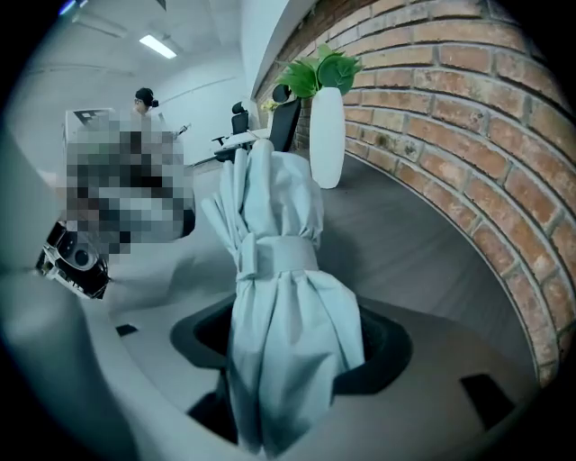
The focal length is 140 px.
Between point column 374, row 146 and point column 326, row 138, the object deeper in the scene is point column 374, row 146.
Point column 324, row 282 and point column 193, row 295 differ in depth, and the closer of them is point column 324, row 282.
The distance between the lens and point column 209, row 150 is 2814 mm.
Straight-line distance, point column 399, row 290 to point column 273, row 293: 169 mm.
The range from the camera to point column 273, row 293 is 66 mm.
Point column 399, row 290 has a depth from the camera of 135 mm.
